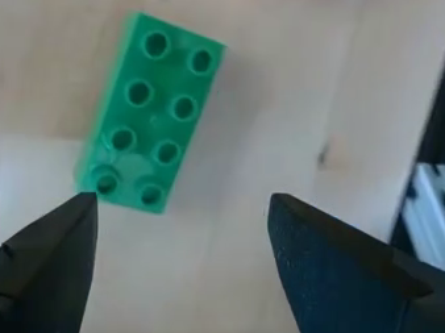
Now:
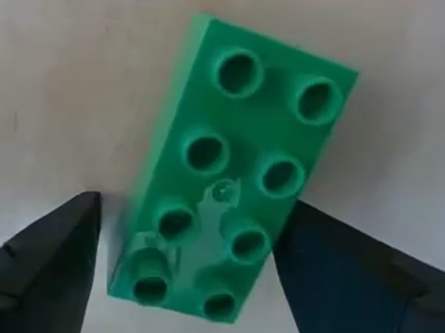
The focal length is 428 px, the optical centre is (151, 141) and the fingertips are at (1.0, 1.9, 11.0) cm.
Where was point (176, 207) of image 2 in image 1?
[123, 129]
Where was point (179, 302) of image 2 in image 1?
[125, 195]
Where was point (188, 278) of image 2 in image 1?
[131, 178]
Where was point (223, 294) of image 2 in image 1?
[153, 187]
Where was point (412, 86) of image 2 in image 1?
[259, 62]
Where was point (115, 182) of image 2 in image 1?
[77, 107]
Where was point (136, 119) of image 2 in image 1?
[89, 70]
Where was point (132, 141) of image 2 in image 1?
[88, 81]
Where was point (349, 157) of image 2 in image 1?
[226, 106]
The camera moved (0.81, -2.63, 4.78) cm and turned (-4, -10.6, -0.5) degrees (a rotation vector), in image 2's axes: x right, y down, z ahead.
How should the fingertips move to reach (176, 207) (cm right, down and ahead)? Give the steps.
Same point in image 1: (123, 129)
Lens distortion: small
With the camera's turn undone = (123, 129) rotated by (4, 10.6, 0.5) degrees = (203, 99)
Disparity in y = 99 - 207 = -108 px
Pixels from centre = 99 - 141 = -42 px
Depth = (focal length · move down - pixels from centre · move ahead) / disparity = (428 · (-2.63) - (-42) · 4.78) / (-108) = (-1125.64 - (-200.76)) / (-108) = -924.88 / (-108) = 8.6 cm
Right of the camera = (x - centre x) · depth / focal length = (176 - 151) · 8.6 / 428 = 0.5 cm
Down from the camera = (y - centre y) · depth / focal length = (207 - 141) · 8.6 / 428 = 1.3 cm
Offset = (right, down, depth) - fingertips = (0.5, 1.3, 8.6) - (1.0, 1.9, 11.0) = (-0.5, -0.6, -2.4) cm
Between the fingers? maybe
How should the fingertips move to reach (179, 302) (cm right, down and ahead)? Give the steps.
Same point in image 1: (125, 195)
Lens distortion: small
With the camera's turn undone = (125, 195) rotated by (4, 10.6, 0.5) degrees = (204, 165)
Disparity in y = 165 - 302 = -137 px
Pixels from centre = 165 - 141 = 24 px
Depth = (focal length · move down - pixels from centre · move ahead) / disparity = (428 · (-2.63) - 24 · 4.78) / (-137) = (-1125.64 - 114.72) / (-137) = -1240.36 / (-137) = 9.1 cm
Right of the camera = (x - centre x) · depth / focal length = (179 - 151) · 9.1 / 428 = 0.6 cm
Down from the camera = (y - centre y) · depth / focal length = (302 - 141) · 9.1 / 428 = 3.4 cm
Offset = (right, down, depth) - fingertips = (0.6, 3.4, 9.1) - (1.0, 1.9, 11.0) = (-0.4, 1.5, -1.9) cm
Between the fingers? yes
